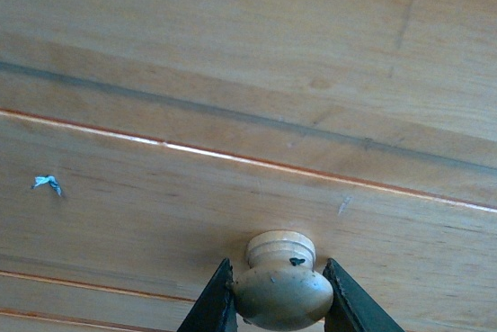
(1) I'm curious how wide the round drawer knob at pixel (x=282, y=296) is. A rough figure will do. Tell me briefly.
Solution: 2 centimetres, roughly.
(2) Depth of the round drawer knob at pixel (x=282, y=296) from the viewer? A rough figure will do. Tell me briefly.
Solution: Somewhere near 8 centimetres.
